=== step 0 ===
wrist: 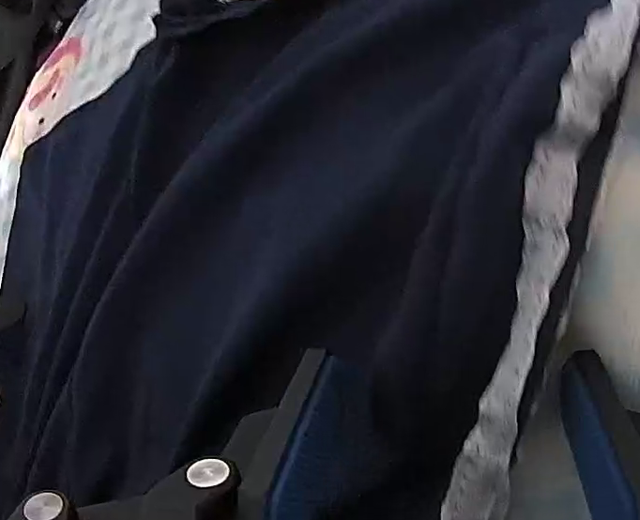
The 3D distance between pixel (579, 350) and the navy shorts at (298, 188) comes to 3.7 inches.
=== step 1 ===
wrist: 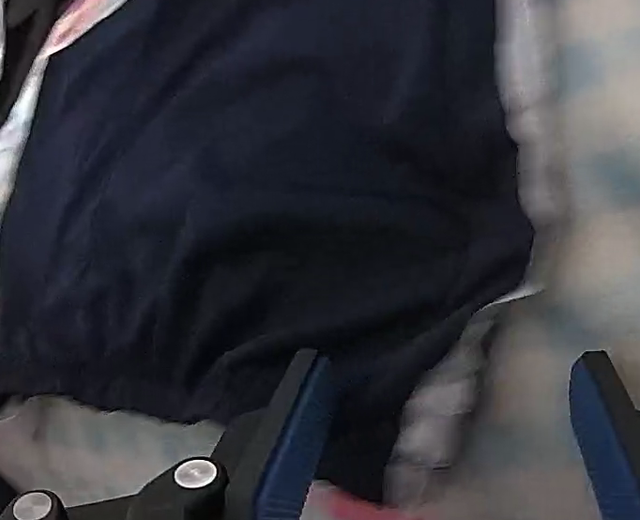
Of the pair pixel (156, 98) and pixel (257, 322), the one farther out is pixel (156, 98).
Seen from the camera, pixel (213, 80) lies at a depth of 8.1 inches.
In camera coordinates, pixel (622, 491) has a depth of 2.8 inches.
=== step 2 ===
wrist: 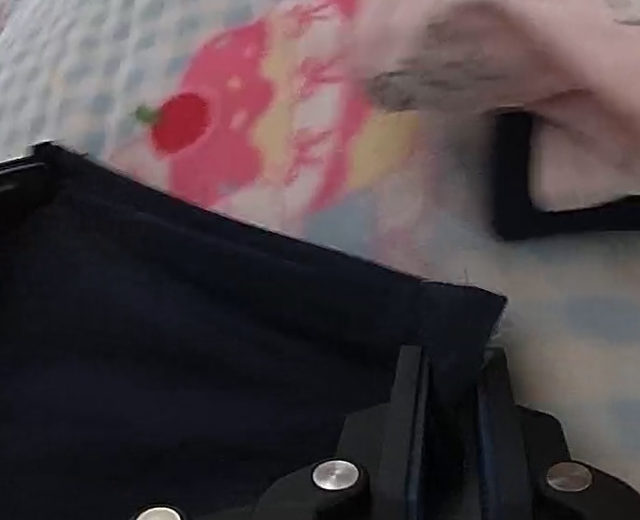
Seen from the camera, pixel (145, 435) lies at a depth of 6.0 inches.
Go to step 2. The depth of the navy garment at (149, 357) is 6.5 inches.
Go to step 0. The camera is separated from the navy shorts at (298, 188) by 6.5 inches.
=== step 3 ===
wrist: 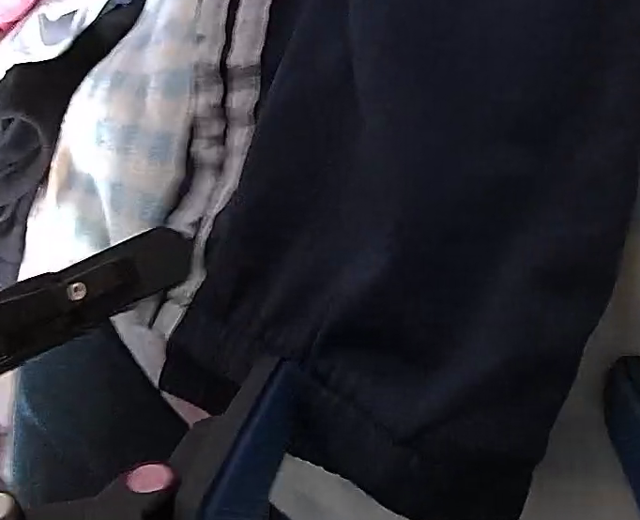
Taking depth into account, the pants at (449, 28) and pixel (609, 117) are 1.6 inches apart.
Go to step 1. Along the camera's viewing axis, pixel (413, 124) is 5.2 inches out.
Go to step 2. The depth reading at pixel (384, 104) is 5.4 inches.
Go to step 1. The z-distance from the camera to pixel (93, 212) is 9.4 inches.
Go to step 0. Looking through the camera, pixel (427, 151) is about 5.2 inches away.
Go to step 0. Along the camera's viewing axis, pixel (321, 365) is 4.4 inches out.
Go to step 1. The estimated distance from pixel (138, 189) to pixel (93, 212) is 1.5 inches.
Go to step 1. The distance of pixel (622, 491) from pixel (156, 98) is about 9.0 inches.
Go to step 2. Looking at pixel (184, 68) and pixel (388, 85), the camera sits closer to pixel (388, 85).
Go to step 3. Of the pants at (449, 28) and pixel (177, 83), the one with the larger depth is pixel (177, 83).
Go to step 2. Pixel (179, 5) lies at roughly 11.1 inches from the camera.
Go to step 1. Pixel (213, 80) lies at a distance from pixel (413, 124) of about 4.0 inches.
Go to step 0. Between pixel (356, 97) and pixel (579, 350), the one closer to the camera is pixel (579, 350).
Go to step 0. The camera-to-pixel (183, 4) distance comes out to 9.4 inches.
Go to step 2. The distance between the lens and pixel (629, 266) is 4.4 inches.
